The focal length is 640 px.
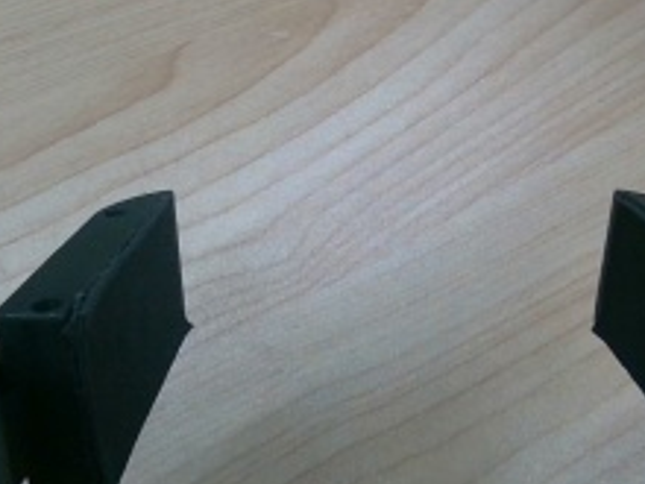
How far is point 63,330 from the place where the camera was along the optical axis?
0.228 ft

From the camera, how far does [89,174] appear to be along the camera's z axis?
15.5 cm

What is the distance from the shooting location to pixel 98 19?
0.18 metres

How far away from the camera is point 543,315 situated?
0.452 ft

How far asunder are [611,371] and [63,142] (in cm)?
13.8

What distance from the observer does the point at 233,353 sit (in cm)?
13.2

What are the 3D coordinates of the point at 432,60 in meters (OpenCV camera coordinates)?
(0.031, -0.051, 0.178)

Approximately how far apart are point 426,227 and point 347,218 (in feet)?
0.06

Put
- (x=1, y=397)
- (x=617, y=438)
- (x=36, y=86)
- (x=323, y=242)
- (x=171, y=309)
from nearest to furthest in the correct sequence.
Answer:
1. (x=1, y=397)
2. (x=171, y=309)
3. (x=617, y=438)
4. (x=323, y=242)
5. (x=36, y=86)

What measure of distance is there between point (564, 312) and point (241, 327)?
0.07m

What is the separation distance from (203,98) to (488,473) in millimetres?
114

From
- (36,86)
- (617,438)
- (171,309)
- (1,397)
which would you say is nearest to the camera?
(1,397)

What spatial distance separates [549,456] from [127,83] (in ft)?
0.45

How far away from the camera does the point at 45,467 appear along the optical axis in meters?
0.08

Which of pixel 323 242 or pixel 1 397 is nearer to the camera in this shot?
pixel 1 397

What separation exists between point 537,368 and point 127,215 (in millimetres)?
88

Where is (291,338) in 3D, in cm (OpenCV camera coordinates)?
(-0.6, 2.0, 13.4)

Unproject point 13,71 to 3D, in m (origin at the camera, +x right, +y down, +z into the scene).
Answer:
(-0.083, -0.046, 0.172)

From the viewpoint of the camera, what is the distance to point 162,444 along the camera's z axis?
123 millimetres

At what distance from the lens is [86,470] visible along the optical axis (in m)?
0.07

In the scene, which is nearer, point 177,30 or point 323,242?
point 323,242

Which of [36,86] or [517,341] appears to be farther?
[36,86]

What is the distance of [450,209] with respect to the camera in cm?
15.1
